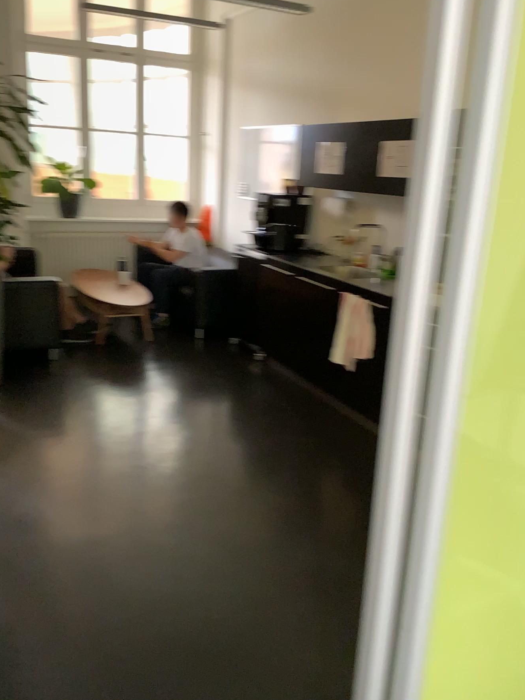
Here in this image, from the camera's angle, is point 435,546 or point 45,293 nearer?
point 435,546

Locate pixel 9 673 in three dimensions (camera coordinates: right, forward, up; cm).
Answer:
(-79, 201, -101)

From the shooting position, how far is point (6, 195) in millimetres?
4003

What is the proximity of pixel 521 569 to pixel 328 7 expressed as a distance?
4407mm

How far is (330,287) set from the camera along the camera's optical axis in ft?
13.7

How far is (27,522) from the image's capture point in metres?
2.80

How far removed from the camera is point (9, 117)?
3.94 metres

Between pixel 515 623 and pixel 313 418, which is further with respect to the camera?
pixel 313 418

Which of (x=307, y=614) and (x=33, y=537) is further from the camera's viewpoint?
(x=33, y=537)

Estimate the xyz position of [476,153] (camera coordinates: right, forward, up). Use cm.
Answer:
(33, 96, 30)

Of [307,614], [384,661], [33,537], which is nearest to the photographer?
[384,661]

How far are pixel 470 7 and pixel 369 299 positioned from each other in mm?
3059

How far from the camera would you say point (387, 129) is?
163 inches

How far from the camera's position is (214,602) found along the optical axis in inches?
93.5

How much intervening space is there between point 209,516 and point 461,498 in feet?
6.27

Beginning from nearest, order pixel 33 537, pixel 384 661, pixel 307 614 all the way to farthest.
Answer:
pixel 384 661 → pixel 307 614 → pixel 33 537

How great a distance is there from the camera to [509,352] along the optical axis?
1.12 meters

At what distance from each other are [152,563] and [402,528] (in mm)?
1637

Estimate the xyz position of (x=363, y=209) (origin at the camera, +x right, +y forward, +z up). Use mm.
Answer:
(714, 4449, 988)

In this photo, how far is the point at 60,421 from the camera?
3.86 metres

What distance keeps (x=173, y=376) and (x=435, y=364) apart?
379 centimetres

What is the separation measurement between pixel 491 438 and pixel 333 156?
3.68 metres

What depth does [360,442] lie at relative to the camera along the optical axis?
3762 mm
